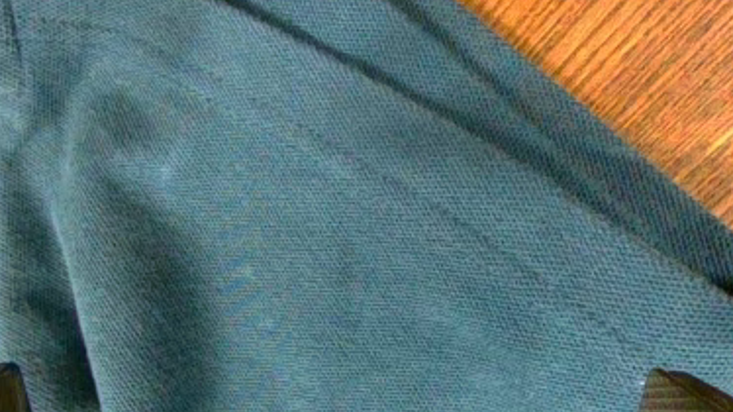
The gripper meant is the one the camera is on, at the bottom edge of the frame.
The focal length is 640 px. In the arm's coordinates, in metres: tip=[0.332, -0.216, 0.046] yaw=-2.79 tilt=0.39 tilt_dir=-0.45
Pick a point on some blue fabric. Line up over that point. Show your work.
Blue fabric: pixel (336, 275)
Where the gripper would land: (415, 280)
Offset right in the picture ≈ -0.019 m
Offset up in the picture ≈ 0.000 m
Picture right, in the arm's axes = (cos(yaw), sin(yaw)) = (cos(-2.79), sin(-2.79)) = (-0.939, -0.344)
Picture up, in the arm's axes = (-sin(yaw), cos(yaw)) = (0.344, -0.939)
Move = offset right × picture right + offset up × picture up = -0.019 × (-0.939, -0.344) + 0.000 × (0.344, -0.939) = (0.018, 0.007) m
Target = tip + move = (0.332, -0.216) + (0.018, 0.007) = (0.350, -0.209) m
Distance to move = √(0.018² + 0.007²) = 0.019 m
Lined up already (within 0.02 m)? 0.019 < 0.02, so yes
